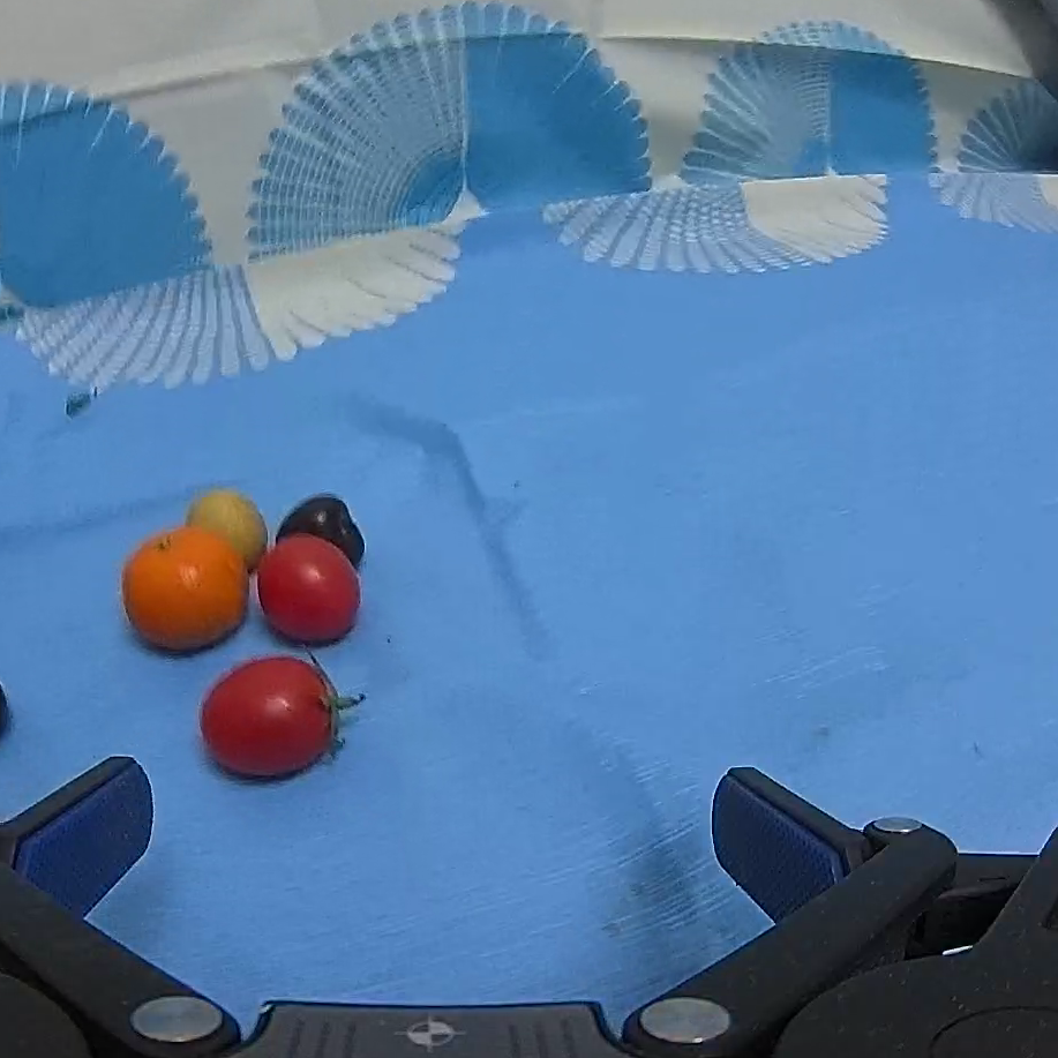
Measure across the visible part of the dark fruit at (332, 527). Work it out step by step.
Physical size: about 2.5 cm
Edges: (288, 512), (362, 538)
Size in the image = sqrt((362 - 288)^2 + (538 - 512)^2) = 78 px
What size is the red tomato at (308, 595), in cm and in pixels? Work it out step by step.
Physical size: about 3.1 cm
Edges: (308, 535), (308, 643)
Size in the image = 643 - 535 = 108 px
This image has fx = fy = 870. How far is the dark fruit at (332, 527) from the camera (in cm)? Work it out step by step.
Depth = focal length * physical size / size in the image = 870 * 2.5 / 78 = 27.9 cm
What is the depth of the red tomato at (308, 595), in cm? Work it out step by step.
Depth = focal length * physical size / size in the image = 870 * 3.1 / 108 = 25.0 cm
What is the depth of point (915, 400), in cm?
31.2
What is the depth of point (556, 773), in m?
0.198
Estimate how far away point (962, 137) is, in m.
0.578
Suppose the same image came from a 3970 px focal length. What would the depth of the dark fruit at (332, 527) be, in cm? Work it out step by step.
Depth = focal length * physical size / size in the image = 3970 * 2.5 / 78 = 127.2 cm
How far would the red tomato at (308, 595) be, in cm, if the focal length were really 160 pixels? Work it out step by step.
Depth = focal length * physical size / size in the image = 160 * 3.1 / 108 = 4.6 cm
